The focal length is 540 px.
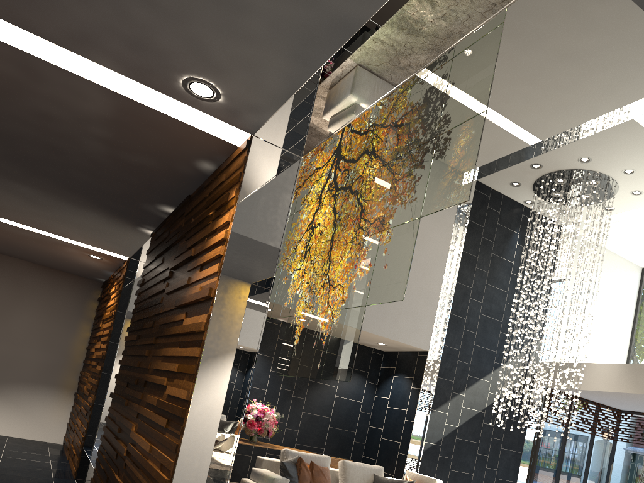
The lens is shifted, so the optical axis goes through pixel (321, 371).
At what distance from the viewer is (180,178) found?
12.6 feet

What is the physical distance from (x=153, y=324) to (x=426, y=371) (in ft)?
18.8

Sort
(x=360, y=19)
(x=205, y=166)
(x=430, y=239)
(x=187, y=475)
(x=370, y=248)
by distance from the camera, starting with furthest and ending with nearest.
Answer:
(x=430, y=239)
(x=370, y=248)
(x=205, y=166)
(x=187, y=475)
(x=360, y=19)

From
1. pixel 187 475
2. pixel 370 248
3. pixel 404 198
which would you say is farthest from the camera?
pixel 370 248

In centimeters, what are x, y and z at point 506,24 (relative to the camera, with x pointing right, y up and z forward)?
(200, 377, 588)

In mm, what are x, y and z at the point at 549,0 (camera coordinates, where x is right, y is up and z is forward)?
(2299, 3739, 5468)

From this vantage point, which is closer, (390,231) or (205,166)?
(205,166)

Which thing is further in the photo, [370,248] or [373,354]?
[373,354]

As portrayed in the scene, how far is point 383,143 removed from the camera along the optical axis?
168 inches

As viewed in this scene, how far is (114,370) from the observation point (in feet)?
22.2

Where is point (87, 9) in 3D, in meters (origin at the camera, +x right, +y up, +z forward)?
(-0.96, 1.48, 2.21)

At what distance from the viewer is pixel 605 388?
9.34 m

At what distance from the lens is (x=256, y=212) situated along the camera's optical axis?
299 cm

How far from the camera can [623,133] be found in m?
7.32

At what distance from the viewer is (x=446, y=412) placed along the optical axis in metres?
9.29

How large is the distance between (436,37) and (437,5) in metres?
0.15

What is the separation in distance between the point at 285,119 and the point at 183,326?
1.29 m

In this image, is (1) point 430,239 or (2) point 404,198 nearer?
(2) point 404,198

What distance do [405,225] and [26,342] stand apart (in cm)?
735

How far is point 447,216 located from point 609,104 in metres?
2.89

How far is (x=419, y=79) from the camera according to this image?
13.1ft

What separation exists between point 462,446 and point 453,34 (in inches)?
323

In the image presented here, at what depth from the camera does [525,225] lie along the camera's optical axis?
10028 mm
